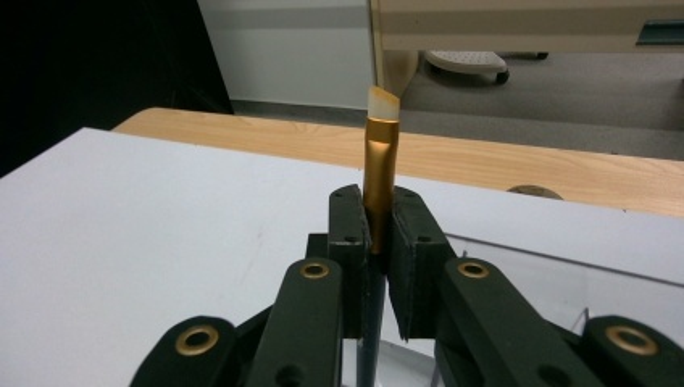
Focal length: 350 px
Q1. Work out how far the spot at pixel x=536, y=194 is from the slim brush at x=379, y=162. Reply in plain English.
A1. Roughly 252mm in a straight line.

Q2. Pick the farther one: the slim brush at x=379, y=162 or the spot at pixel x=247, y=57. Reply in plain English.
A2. The spot at pixel x=247, y=57, I'd say.

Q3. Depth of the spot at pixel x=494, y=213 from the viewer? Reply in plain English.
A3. Estimated at 259mm.

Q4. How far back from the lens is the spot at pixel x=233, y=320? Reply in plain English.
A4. It's roughly 223mm from the lens.

